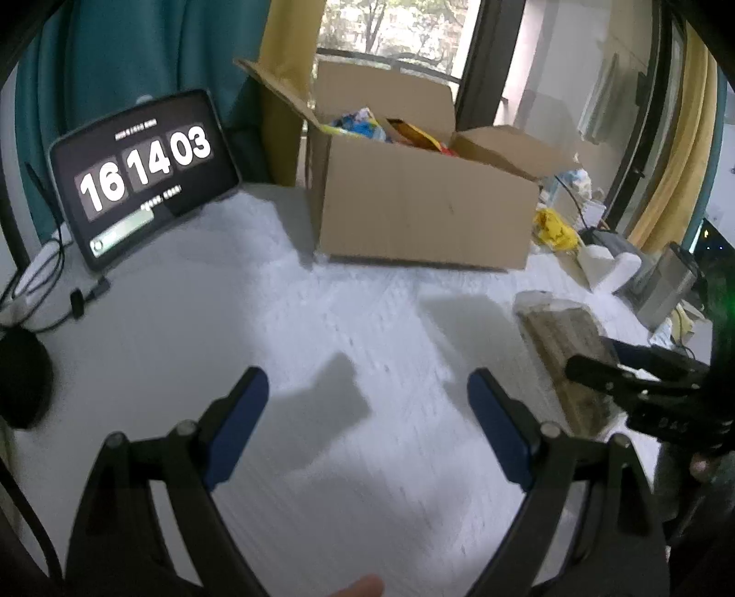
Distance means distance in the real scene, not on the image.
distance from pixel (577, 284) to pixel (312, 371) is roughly 430 mm
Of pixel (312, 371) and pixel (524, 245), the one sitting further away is pixel (524, 245).
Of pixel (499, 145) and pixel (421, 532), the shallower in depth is pixel (421, 532).
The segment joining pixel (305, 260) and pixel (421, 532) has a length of 260 mm.
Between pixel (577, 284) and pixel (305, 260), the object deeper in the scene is pixel (577, 284).
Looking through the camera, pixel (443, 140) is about 447 mm away.
